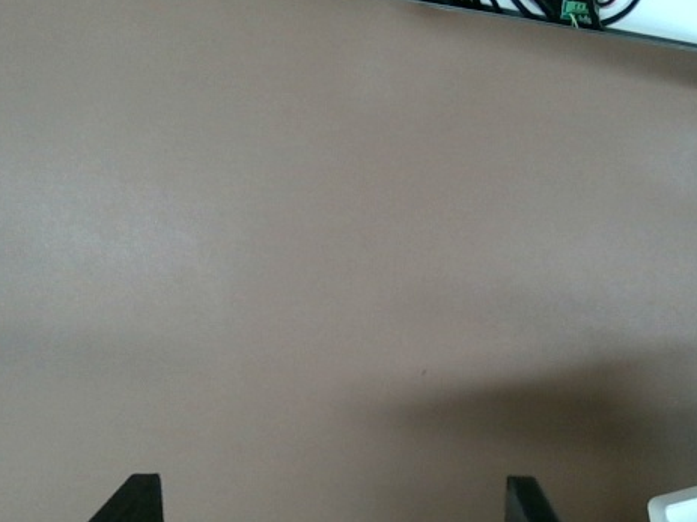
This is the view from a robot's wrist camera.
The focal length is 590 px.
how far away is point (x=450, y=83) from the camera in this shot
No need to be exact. 48 cm
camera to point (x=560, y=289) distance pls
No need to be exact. 48 cm
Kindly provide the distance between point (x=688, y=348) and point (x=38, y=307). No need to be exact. 53 cm
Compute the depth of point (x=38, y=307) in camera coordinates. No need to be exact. 47 cm
